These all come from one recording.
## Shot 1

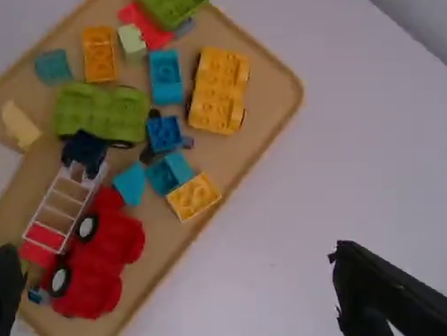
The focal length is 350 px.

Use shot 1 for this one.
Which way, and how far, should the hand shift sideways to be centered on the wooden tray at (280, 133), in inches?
4.6 inches to the right
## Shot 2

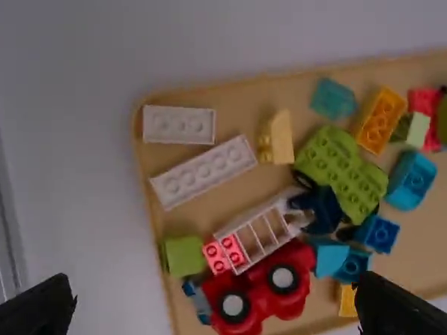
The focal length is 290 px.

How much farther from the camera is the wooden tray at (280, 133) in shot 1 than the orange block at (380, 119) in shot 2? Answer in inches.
4.0 inches
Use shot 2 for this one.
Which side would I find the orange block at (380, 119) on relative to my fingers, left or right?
right
